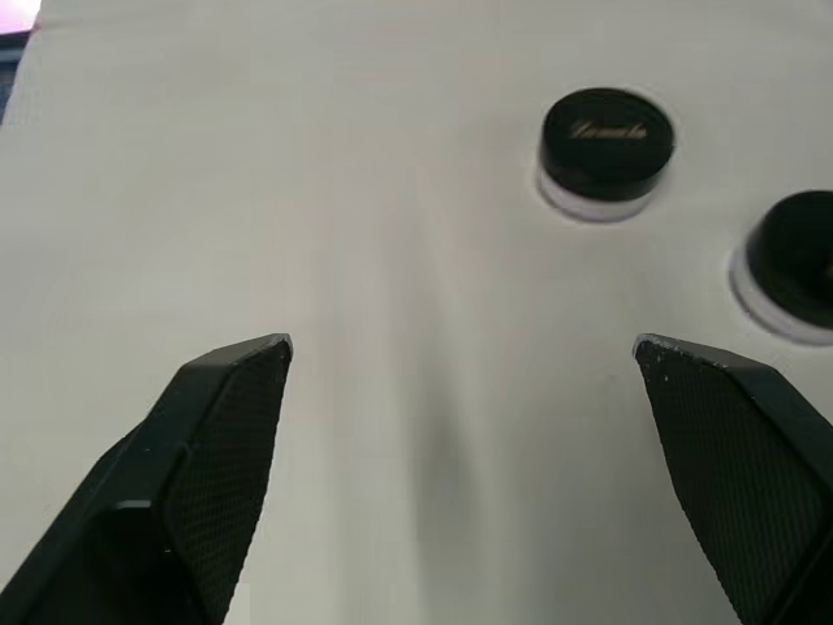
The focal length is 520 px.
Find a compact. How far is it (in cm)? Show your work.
Location: (605, 150)
Edge pixels: (569, 214), (630, 93)
Apparent size = √((630 − 569)² + (214 − 93)²) = 136 px
Actual size ≈ 5.5 cm
Depth = focal length × actual size / apparent size = 520 × 5.5 / 136 = 21.0 cm
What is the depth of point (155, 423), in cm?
6.3
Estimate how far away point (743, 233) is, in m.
0.198
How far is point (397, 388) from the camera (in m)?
0.184
